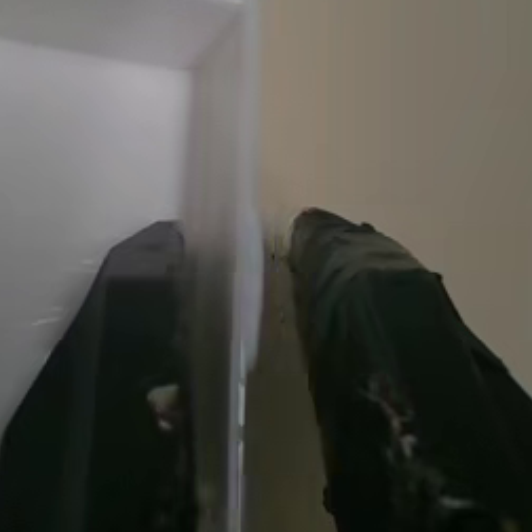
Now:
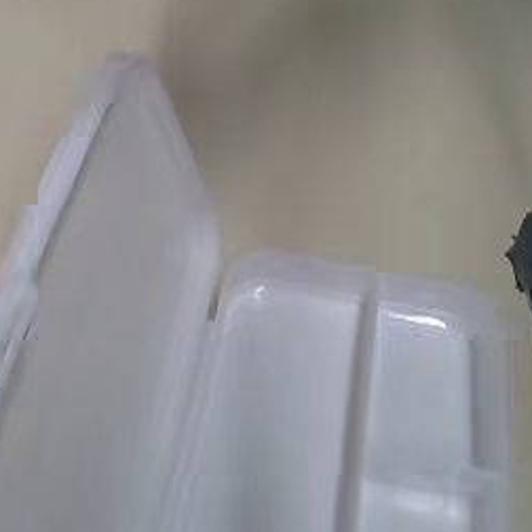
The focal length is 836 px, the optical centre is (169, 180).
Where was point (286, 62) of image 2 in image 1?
out of view
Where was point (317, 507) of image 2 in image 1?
out of view
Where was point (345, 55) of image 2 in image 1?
out of view
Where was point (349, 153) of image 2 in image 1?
out of view
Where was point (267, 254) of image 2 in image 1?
out of view
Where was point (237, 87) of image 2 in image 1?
out of view
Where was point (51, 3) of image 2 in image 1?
out of view
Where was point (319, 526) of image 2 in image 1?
out of view
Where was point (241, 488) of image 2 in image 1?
out of view
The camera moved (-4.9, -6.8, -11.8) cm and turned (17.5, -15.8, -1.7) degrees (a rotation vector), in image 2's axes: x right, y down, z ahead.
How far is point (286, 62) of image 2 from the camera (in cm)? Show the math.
Match in image 1: out of view, so can't triangulate
Depth ≈ 34.2 cm
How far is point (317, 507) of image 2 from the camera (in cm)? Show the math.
Match in image 1: out of view, so can't triangulate
Depth ≈ 22.1 cm
